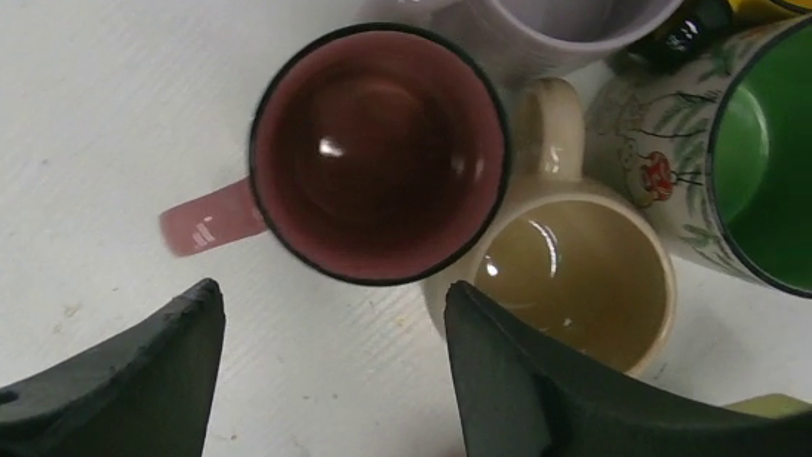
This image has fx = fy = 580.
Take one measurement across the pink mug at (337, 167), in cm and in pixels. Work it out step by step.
Physical span ≈ 8.3 cm
Edges: (259, 104), (453, 261)
Apparent span = √((453 - 259)² + (261 - 104)²) = 250 px
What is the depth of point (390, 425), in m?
0.326
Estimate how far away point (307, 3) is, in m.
0.295
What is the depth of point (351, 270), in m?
0.197
